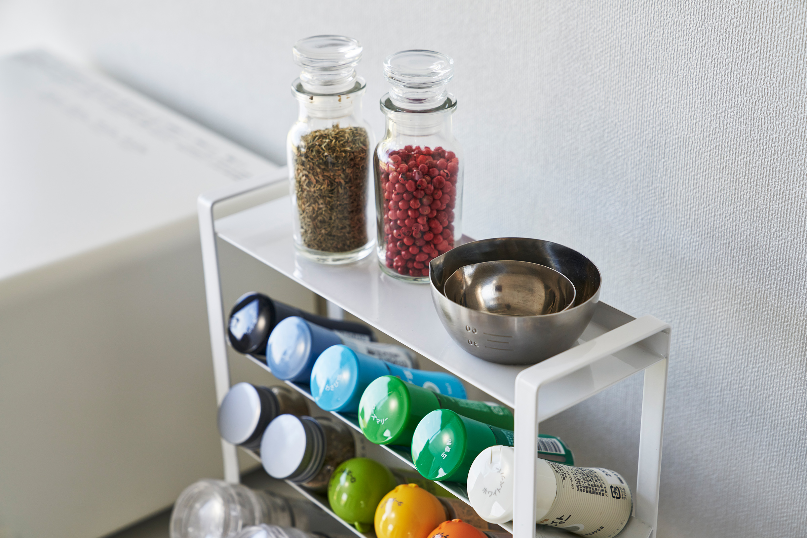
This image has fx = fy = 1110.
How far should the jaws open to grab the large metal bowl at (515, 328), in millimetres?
roughly 71 mm
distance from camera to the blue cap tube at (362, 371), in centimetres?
roughly 56.4 cm
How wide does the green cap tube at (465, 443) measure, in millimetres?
roughly 30 mm
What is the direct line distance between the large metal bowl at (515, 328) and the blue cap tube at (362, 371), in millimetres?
roughly 118 mm
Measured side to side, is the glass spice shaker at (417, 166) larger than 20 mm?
yes
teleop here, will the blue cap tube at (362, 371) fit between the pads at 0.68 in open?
no
